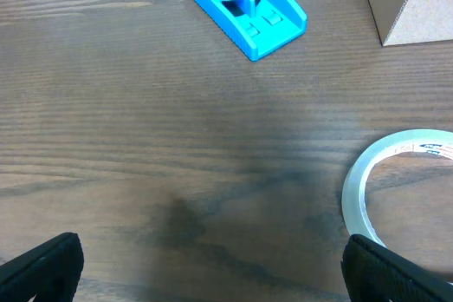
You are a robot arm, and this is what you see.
> Suppose wrapping paper unrolled sideways across the frame reached the blue plastic block located at (262,18) first and the tape roll located at (442,143) second. Which edge, left or right, did it start at? Format: JSON
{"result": "left"}
> To separate the tape roll located at (442,143) from the blue plastic block located at (262,18) by inserting the gripper between them, on which side of the blue plastic block located at (262,18) does it enter in the image, left or right? Format: JSON
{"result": "right"}
